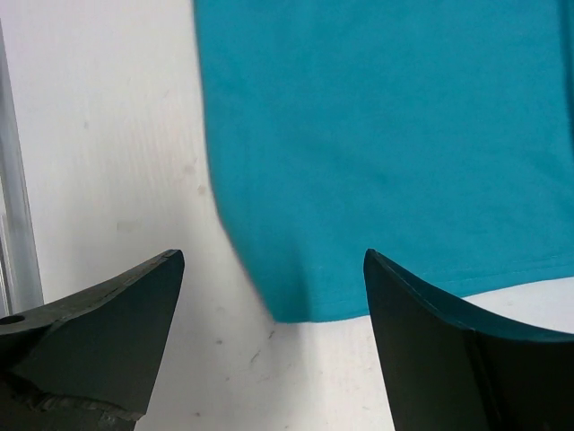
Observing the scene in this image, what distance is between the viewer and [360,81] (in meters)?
0.233

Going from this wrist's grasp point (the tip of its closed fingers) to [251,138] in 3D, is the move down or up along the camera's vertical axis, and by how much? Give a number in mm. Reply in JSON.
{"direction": "up", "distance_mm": 69}

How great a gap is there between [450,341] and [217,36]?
0.220m

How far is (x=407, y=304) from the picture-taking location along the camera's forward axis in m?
0.097

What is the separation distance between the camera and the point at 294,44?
22.7 centimetres

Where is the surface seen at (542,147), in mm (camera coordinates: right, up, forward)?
(182, 52, 248)

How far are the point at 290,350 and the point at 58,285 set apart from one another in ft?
0.508

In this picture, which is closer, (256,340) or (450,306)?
(450,306)

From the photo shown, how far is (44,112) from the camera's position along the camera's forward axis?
214mm

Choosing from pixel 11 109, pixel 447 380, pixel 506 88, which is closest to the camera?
pixel 447 380

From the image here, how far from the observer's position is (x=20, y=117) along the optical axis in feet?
0.699

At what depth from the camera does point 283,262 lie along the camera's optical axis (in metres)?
0.231

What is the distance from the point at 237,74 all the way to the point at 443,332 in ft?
0.657

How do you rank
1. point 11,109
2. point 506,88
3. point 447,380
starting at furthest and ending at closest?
point 506,88, point 11,109, point 447,380

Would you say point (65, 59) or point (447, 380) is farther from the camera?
point (65, 59)

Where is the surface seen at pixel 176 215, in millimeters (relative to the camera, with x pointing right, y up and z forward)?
(-71, 3, 225)

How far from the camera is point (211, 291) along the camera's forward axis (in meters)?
0.230

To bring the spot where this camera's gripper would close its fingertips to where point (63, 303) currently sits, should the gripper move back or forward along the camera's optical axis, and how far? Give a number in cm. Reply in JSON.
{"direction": "back", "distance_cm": 6.1}

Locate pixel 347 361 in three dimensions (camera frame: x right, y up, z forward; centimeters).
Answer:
(4.2, -9.7, 24.2)

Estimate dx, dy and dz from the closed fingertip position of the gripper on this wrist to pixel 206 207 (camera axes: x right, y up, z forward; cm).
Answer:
(-4.6, 2.5, 7.8)

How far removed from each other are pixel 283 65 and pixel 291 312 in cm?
16.1

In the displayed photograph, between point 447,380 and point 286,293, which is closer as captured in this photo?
point 447,380

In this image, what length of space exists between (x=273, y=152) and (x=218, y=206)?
0.050 meters

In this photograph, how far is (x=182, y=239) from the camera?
226 mm

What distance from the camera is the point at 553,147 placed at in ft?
0.814

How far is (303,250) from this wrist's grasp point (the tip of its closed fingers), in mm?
85

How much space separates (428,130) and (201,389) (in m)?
0.233
